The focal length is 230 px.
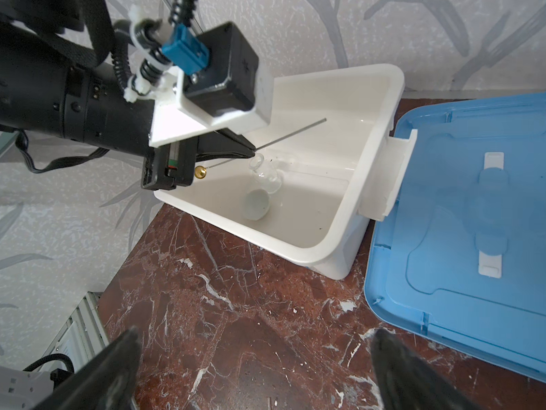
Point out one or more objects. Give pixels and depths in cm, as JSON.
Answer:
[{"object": "blue lid", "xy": [483, 213], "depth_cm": 32.1}]

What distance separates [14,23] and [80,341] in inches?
26.24

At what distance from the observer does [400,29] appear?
415 millimetres

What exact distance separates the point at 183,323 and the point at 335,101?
0.45 meters

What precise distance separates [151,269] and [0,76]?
19.81 inches

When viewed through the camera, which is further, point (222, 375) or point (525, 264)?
point (222, 375)

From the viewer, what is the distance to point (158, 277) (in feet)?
1.71

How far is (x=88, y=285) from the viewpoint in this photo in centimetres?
61.2

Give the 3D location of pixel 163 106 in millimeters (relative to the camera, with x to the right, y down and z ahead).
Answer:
(-77, -65, 156)

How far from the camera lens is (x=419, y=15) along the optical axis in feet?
1.27

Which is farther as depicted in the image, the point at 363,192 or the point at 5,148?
the point at 5,148

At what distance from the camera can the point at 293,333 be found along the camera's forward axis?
349mm

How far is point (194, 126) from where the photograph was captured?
0.467ft

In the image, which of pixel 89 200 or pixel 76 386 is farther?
pixel 89 200

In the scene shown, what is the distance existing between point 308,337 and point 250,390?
11.3 centimetres

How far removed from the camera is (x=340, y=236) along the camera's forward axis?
20.6cm

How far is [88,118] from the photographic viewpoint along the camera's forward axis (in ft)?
0.47

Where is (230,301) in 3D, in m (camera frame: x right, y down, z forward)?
(-0.080, 0.166, 0.416)
